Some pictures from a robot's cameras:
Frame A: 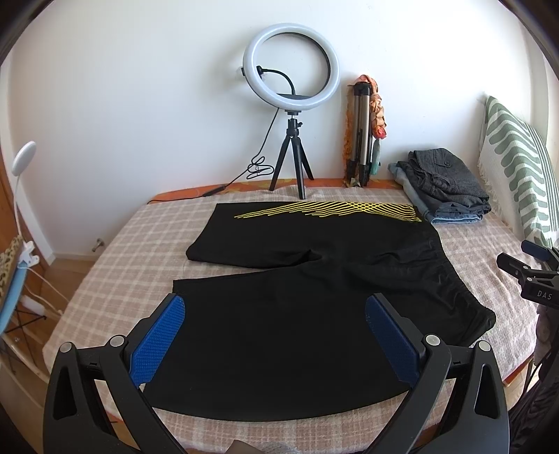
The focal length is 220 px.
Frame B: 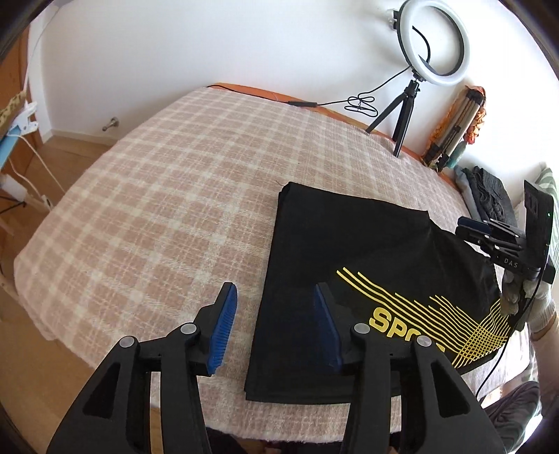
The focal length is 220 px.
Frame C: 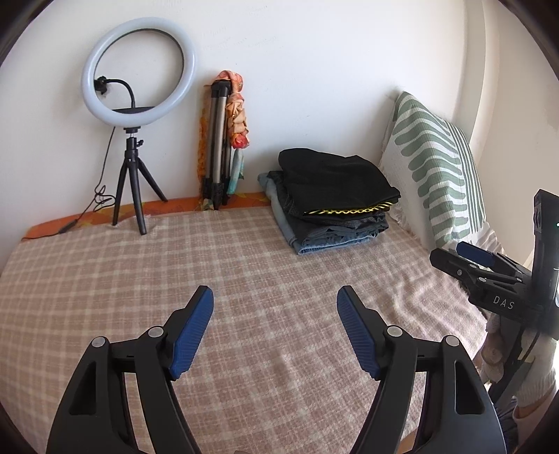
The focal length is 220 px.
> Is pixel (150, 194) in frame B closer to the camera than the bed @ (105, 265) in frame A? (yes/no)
yes
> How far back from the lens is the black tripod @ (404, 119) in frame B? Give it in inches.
15.0
